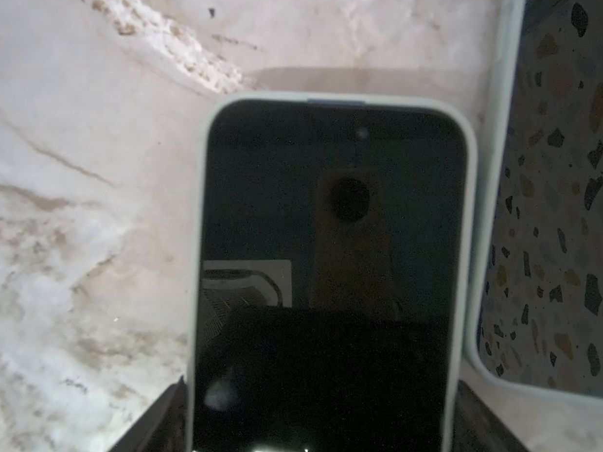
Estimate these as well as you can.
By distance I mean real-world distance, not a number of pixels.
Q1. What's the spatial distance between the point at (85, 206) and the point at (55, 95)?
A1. 3 cm

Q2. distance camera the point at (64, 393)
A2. 11 cm

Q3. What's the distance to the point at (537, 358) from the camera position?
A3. 9 cm

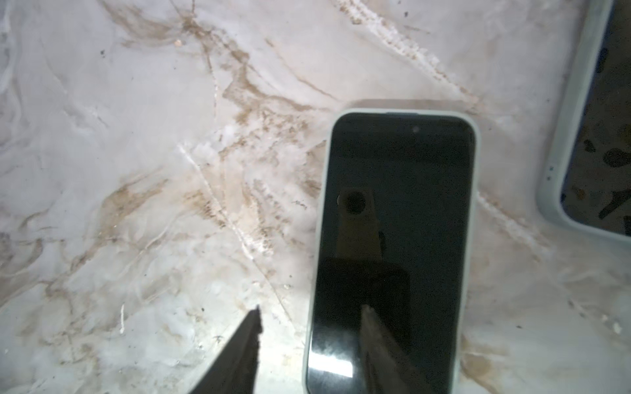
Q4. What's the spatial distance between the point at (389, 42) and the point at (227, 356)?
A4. 16 cm

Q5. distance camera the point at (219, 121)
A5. 14 cm

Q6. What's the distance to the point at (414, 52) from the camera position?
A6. 12 cm

